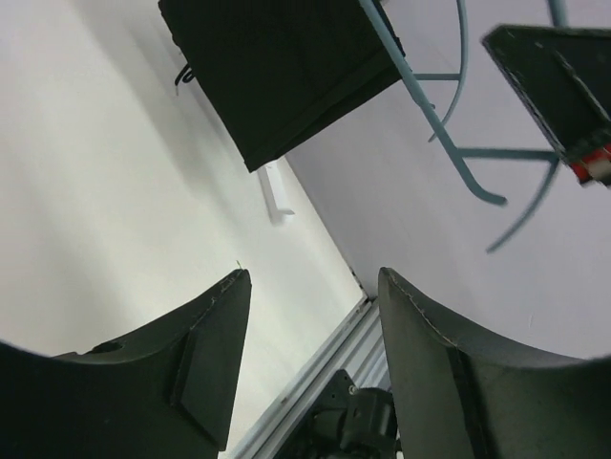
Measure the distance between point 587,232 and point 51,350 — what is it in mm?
674

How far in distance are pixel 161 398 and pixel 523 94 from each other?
22.1 centimetres

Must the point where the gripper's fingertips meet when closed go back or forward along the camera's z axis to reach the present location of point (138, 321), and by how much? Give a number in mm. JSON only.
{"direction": "forward", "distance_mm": 267}

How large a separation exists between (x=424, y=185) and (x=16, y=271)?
0.561m

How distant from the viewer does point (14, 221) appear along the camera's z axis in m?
0.366

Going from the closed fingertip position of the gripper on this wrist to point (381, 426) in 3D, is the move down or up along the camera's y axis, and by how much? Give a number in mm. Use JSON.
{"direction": "down", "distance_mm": 205}

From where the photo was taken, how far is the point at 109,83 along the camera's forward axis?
0.489 metres

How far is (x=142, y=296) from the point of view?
0.428 m

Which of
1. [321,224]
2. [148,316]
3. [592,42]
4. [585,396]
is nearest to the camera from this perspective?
[585,396]

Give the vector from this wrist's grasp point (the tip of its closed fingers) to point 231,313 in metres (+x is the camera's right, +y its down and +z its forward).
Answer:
(-0.026, 0.007, -0.033)

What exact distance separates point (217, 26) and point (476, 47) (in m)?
0.350

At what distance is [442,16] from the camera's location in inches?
20.46

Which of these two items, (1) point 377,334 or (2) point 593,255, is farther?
(1) point 377,334

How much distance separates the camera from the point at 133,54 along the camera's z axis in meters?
0.532

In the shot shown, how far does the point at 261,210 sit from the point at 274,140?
0.177 m

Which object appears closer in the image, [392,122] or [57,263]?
[57,263]

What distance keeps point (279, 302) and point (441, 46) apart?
17.50 inches

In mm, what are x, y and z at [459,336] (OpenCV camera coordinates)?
(32, 23, 80)

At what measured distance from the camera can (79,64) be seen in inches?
18.49

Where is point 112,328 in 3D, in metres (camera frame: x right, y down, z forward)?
(-0.212, 0.105, 0.395)

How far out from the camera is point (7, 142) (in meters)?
0.386

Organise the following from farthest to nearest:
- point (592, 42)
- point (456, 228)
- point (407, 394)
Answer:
1. point (456, 228)
2. point (592, 42)
3. point (407, 394)

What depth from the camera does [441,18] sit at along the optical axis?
1.710 feet

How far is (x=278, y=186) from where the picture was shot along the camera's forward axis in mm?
619

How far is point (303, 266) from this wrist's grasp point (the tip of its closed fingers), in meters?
0.479

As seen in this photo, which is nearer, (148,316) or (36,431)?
(36,431)

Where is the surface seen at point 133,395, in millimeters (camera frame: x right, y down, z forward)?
(-27, 25, 57)
